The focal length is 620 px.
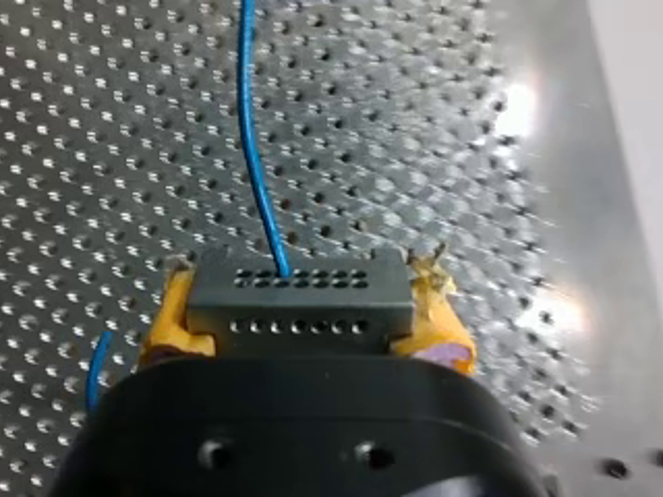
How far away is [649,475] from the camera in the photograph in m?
0.36

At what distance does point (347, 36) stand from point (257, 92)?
6.4 cm

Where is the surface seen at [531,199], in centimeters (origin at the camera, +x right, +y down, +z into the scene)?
(11.7, -2.8, 37.4)

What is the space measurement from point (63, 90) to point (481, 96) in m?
0.26

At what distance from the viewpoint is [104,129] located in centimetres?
38.4

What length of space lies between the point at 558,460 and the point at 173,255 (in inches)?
10.00

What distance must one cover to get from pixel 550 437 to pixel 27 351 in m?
0.31

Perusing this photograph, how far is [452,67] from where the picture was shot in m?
0.38

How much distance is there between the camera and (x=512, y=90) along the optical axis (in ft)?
1.24

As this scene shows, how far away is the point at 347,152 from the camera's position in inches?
14.72

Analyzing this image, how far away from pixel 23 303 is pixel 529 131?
322 mm

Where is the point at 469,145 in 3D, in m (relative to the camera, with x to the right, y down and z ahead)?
(0.081, -0.061, 0.376)

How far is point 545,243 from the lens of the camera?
373mm

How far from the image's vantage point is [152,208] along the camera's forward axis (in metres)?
0.38

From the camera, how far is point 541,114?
37.8 cm

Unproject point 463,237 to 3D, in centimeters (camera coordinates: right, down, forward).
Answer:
(7.8, -0.7, 37.3)

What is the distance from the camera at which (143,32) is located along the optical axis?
15.19 inches

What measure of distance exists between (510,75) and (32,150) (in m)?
0.30
